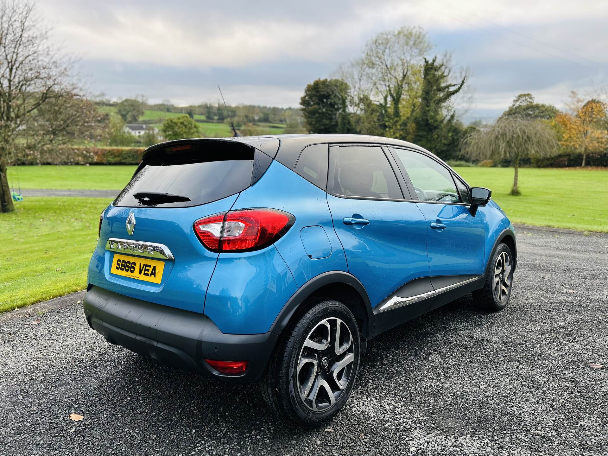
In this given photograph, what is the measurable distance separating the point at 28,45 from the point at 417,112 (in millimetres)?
46091

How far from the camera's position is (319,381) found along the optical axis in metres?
2.59

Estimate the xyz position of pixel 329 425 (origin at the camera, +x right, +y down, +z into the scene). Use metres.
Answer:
(0.16, 1.24, 2.64)

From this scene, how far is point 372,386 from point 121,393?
1.80 meters

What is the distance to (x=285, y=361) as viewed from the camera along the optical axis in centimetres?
235

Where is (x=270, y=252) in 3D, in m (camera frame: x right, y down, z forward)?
(-0.18, 0.13, 2.29)

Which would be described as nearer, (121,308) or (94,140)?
(121,308)

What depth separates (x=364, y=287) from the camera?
9.28 ft

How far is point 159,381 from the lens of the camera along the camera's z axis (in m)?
3.17

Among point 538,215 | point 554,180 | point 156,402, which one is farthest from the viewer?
point 554,180

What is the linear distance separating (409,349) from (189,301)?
2190mm

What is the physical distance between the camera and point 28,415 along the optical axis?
2.76 metres

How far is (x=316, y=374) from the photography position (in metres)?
2.58

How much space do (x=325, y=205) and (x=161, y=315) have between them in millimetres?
1178

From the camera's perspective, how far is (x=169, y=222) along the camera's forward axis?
2.44m

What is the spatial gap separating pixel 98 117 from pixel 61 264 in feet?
39.9

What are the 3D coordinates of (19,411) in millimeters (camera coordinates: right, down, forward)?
(-1900, 1228, 2809)

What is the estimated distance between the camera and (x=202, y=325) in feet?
7.42

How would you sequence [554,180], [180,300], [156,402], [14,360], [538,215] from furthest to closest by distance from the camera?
[554,180] → [538,215] → [14,360] → [156,402] → [180,300]

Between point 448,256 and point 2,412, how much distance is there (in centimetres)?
355

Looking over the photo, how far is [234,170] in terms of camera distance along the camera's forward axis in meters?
2.54

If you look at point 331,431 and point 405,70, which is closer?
point 331,431
